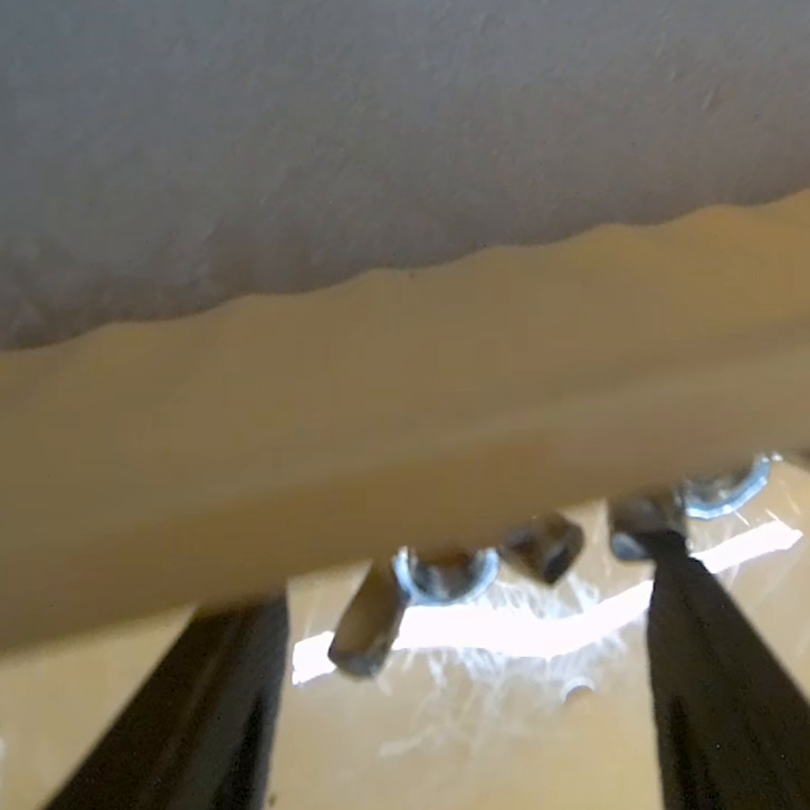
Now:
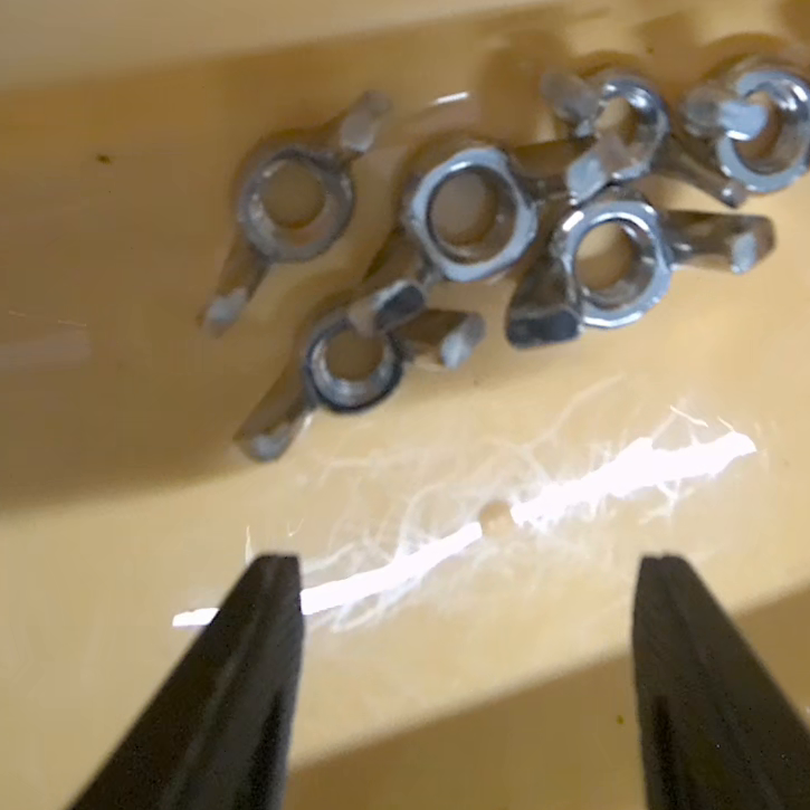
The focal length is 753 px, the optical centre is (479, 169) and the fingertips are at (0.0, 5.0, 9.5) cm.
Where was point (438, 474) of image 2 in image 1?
[524, 658]
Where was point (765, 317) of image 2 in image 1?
out of view
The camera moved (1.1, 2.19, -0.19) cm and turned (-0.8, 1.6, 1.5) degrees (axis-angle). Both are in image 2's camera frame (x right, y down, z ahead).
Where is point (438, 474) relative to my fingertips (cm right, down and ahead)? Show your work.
Match in image 1: (524, 658)
Lens distortion: small
Without the rotation = (524, 658) rotated by (0.8, -1.6, -1.5) degrees = (515, 641)
Shift in y = 641 - 474 = 167 px
Pixels from centre = 641 - 169 = 472 px
Depth = (focal length * move down - pixels from centre * move ahead) / shift = (753 * 2.19 - 472 * (-0.19)) / 167 = (1649.07 - (-89.68)) / 167 = 1738.75 / 167 = 10.4 cm
Right of the camera ~ -0.6 cm
Down from the camera ~ 4.0 cm
From the fingertips = (right, down, depth) - fingertips = (-0.6, 4.0, 10.4) - (0.0, 5.0, 9.5) = (-0.6, -1.0, 0.9) cm
If I closed now, would that point be between the fingertips? maybe
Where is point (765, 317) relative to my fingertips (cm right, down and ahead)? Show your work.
Match in image 1: out of view, so can't triangulate
Estimated depth ~ 12.1 cm
Right of the camera ~ 4.6 cm
Down from the camera ~ 2.2 cm
From the fingertips = (right, down, depth) - fingertips = (4.6, 2.2, 12.1) - (0.0, 5.0, 9.5) = (4.6, -2.8, 2.6) cm
If I closed now, would that point be between the fingertips? no
